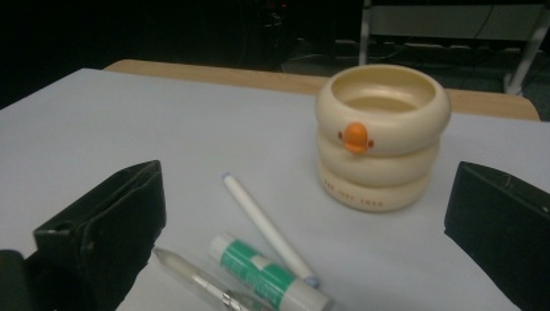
**What's nearer the camera in this picture, point (151, 168) or point (175, 29)?
[A] point (151, 168) [B] point (175, 29)**
A

**Which is the far one, point (119, 180) or point (70, 33)?
[A] point (70, 33) [B] point (119, 180)**
A

**Report the depth value at point (265, 76).
[A] 0.54 meters [B] 0.93 meters**
A

**Say the depth of point (104, 21).
[A] 1.26 meters [B] 0.77 meters**
A

**Please tell me the depth of point (339, 32) as seen from the camera.
[A] 1.90 meters [B] 2.80 meters**
A

